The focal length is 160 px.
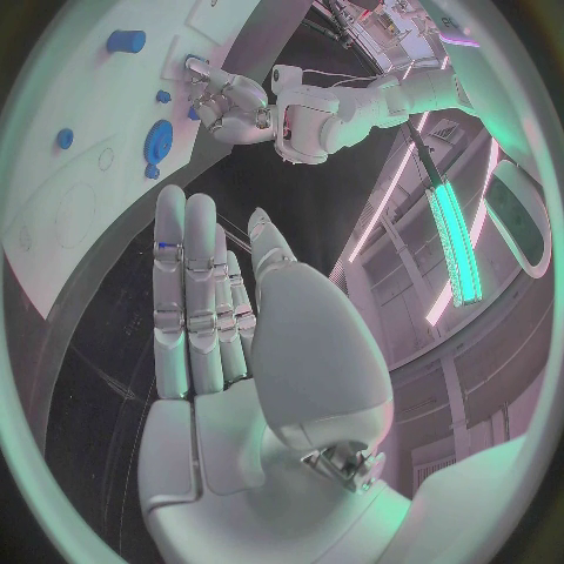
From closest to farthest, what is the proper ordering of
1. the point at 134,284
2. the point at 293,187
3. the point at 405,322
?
the point at 134,284
the point at 293,187
the point at 405,322

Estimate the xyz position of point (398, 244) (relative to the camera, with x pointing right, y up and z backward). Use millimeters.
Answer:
(1905, 456, -2008)

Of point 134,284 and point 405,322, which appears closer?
point 134,284

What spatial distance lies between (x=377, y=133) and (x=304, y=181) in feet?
2.687

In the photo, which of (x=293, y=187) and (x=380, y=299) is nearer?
(x=293, y=187)

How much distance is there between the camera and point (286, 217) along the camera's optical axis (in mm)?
1237

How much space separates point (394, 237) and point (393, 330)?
1251mm

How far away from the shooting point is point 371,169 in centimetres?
114.2

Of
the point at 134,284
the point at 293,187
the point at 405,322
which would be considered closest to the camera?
the point at 134,284

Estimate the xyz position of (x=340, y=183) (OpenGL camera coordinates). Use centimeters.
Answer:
(53.4, 65.6, -117.0)

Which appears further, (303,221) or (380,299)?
(380,299)

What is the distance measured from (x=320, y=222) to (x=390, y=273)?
212.5cm

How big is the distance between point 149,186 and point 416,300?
3.180 m

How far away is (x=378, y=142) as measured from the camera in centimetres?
104.1

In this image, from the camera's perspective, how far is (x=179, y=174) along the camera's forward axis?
31.7cm

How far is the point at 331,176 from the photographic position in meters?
1.138

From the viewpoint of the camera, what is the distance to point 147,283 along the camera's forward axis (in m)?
0.658

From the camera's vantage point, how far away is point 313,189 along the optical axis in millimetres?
1168

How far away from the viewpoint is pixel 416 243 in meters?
2.085

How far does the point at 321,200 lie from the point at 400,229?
238.7 cm

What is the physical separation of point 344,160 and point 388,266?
2217 mm

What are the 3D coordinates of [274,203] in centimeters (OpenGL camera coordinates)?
(-1.6, 48.5, -117.8)

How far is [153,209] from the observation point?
0.277 metres
